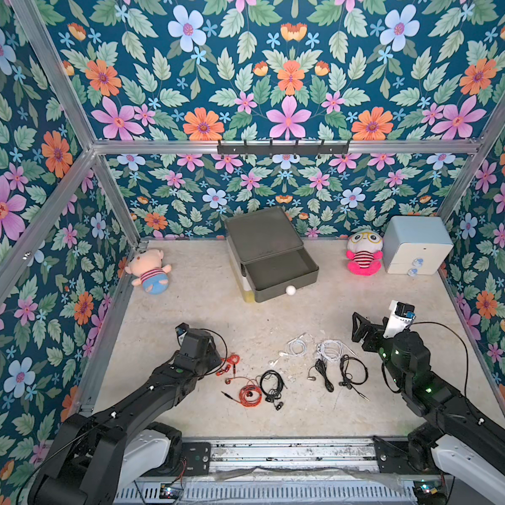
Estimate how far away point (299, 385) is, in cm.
87.0
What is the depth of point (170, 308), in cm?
103.4
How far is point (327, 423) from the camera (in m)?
0.808
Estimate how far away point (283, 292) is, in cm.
86.6
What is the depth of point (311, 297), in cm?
105.7
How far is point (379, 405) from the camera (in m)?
0.836
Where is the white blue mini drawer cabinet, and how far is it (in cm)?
(412, 245), 100.8 cm
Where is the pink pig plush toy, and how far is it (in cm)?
(146, 264), 105.7 cm
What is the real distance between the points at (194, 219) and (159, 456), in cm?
80.9
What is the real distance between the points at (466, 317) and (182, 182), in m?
1.080
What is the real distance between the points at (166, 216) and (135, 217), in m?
0.126
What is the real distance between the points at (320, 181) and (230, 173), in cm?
30.9
